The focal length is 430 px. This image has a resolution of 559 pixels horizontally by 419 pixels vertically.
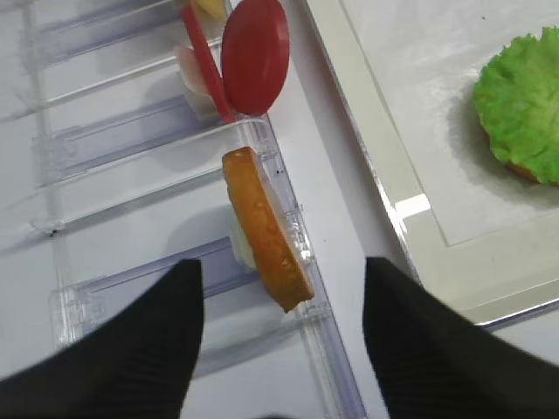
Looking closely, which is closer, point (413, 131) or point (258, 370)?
point (258, 370)

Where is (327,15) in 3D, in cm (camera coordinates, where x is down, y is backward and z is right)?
(-14.2, -35.1, 3.9)

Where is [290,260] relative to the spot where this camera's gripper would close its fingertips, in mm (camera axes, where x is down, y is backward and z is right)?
(6, -84, 4)

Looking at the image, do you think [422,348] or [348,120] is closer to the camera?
[422,348]

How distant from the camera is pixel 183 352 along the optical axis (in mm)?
101

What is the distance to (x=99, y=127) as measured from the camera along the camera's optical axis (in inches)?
13.61

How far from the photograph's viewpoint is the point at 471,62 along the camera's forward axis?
1.058 ft

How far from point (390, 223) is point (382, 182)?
0.098ft

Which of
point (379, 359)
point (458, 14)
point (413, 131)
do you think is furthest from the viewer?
point (458, 14)

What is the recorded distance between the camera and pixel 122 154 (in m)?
0.336

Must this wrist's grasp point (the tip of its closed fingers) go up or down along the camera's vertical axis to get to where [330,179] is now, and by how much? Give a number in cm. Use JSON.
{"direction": "up", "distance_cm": 3.5}

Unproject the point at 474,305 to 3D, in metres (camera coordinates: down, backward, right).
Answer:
(0.074, -0.273, 0.123)

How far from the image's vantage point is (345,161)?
314 mm

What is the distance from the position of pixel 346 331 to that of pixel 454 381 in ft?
0.739

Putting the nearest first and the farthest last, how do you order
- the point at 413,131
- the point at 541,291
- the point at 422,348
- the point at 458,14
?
the point at 422,348 < the point at 541,291 < the point at 413,131 < the point at 458,14

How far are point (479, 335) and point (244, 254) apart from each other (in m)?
0.169

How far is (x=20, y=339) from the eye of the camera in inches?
11.85

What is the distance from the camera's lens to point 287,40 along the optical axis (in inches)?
10.76

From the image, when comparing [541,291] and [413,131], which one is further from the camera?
[413,131]

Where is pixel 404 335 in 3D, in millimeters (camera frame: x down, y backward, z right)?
(30, -87, 25)

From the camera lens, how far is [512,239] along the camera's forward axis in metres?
0.282

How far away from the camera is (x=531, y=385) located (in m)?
0.059

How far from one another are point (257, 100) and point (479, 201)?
0.543ft

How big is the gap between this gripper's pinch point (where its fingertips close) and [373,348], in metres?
0.028

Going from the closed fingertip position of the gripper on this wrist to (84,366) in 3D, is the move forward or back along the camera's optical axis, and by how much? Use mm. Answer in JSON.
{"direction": "back", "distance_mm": 54}

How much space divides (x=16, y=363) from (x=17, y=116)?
0.637ft

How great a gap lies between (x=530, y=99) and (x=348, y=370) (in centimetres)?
21.5
